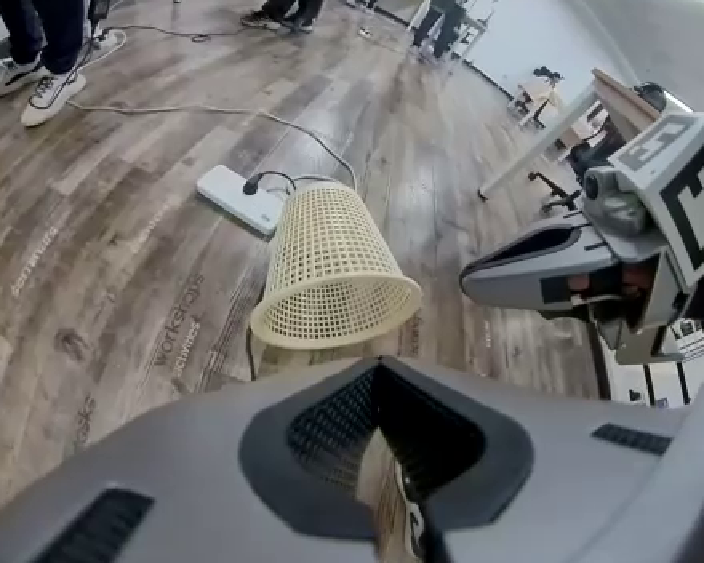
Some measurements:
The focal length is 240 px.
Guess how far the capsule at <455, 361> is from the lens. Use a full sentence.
No capsule in view, so I can't say.
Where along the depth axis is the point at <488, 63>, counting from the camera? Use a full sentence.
The range from the camera to the point at <488, 63> is 3.29m.
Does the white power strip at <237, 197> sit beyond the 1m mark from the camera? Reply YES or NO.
NO.
